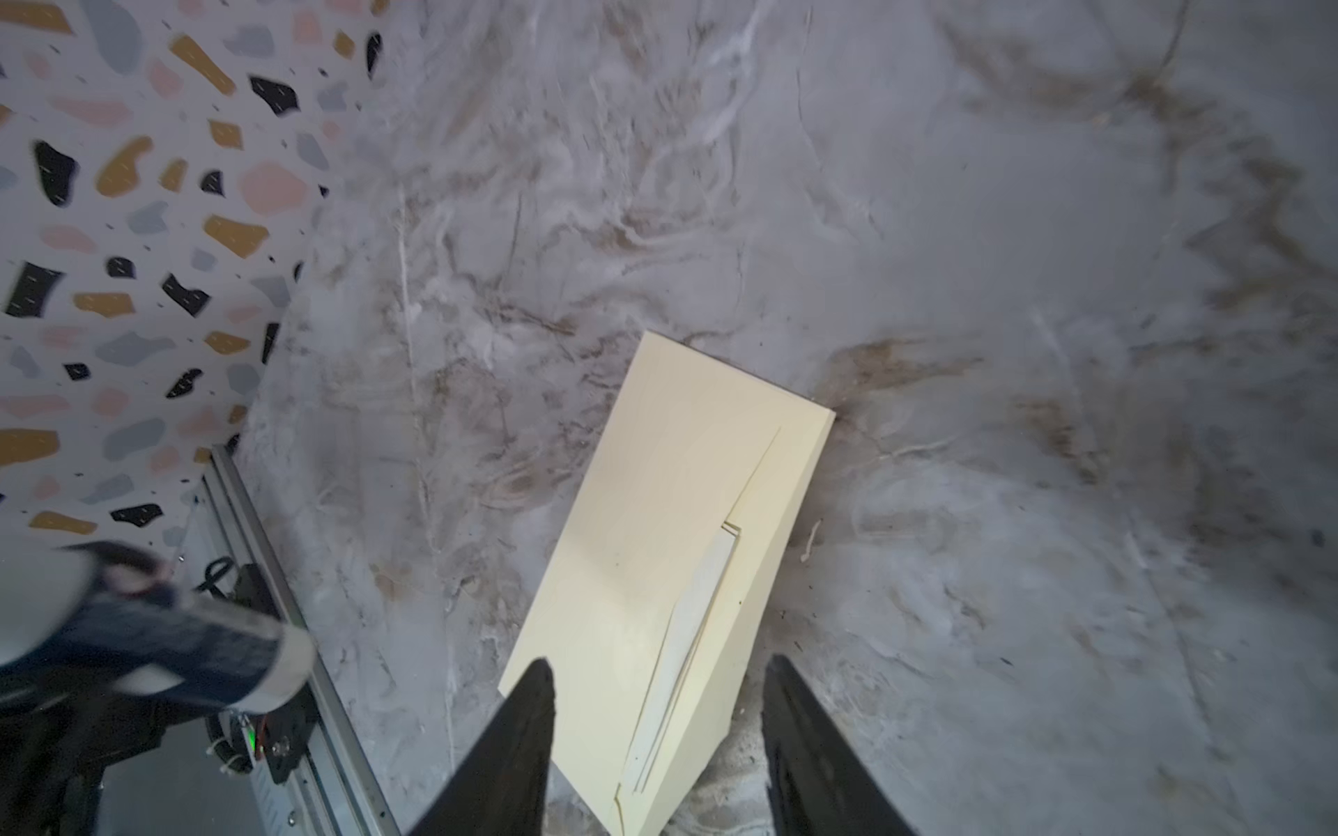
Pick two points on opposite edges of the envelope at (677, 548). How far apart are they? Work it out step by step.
Real size: about 22.0 cm
Edges: (578, 791), (749, 374)
Apparent size = sqrt((749 - 578)^2 + (791 - 374)^2) = 451 px
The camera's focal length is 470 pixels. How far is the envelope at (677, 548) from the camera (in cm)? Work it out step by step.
Distance = focal length * real size / apparent size = 470 * 22.0 / 451 = 22.9 cm
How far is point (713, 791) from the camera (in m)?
0.209
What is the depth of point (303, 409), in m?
0.481
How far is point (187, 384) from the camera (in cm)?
56.1
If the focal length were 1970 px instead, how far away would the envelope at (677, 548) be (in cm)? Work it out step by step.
Distance = focal length * real size / apparent size = 1970 * 22.0 / 451 = 96.1 cm
